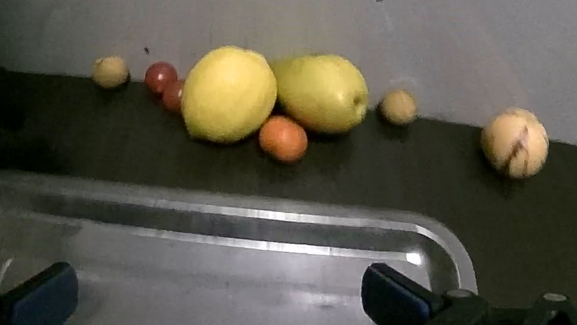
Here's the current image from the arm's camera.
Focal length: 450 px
[request] gripper aperture needed for the orange?
A: 31 millimetres
B: 65 millimetres
[reply] A
[request] The pear located at <323, 93> or the metal tray, which one's closer?
A: the pear
B: the metal tray
[reply] B
[request] So how far is the orange located at <283, 139> from the metal tray located at <200, 288>?
A: 104 millimetres
B: 48 millimetres
[reply] A
[request] Estimate the true distance between the tan cracked ball located at <514, 139> and the pear located at <323, 93>.
A: 1273 millimetres
B: 139 millimetres
C: 291 millimetres
D: 608 millimetres
[reply] B
